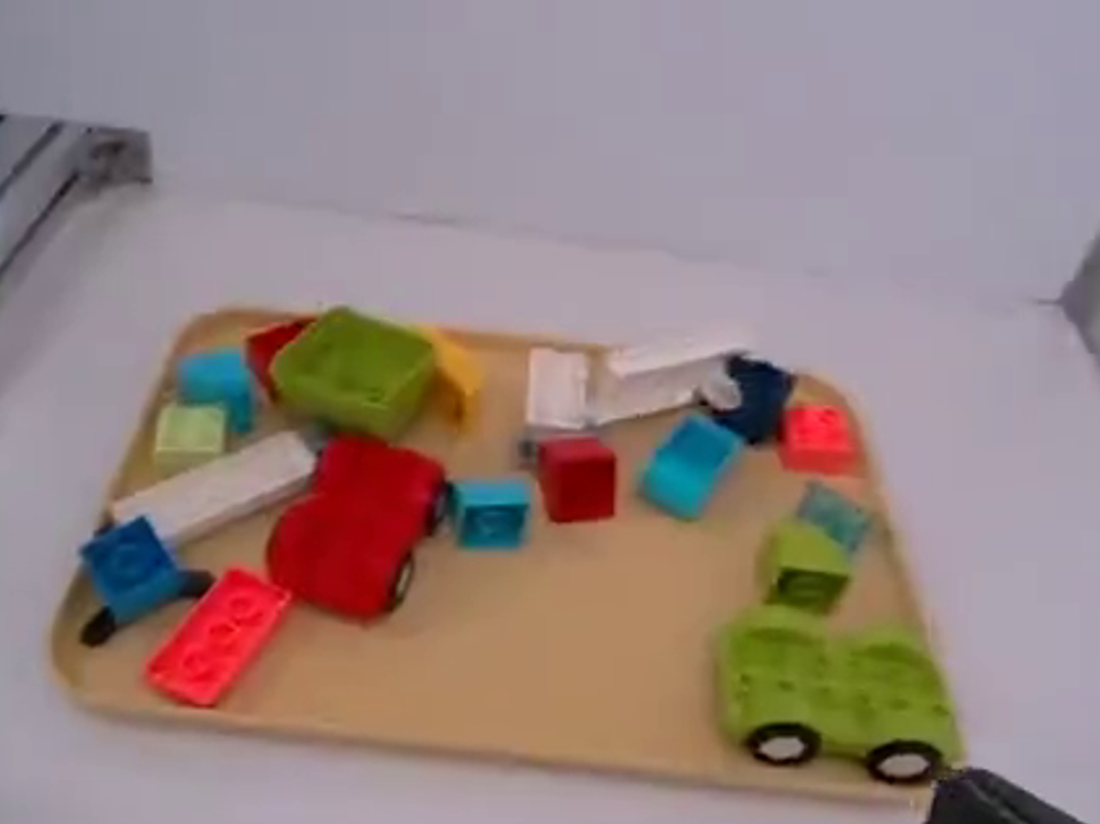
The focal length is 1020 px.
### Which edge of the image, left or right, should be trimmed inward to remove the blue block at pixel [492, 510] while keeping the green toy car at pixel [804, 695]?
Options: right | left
left

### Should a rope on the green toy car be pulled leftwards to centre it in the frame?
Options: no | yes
yes

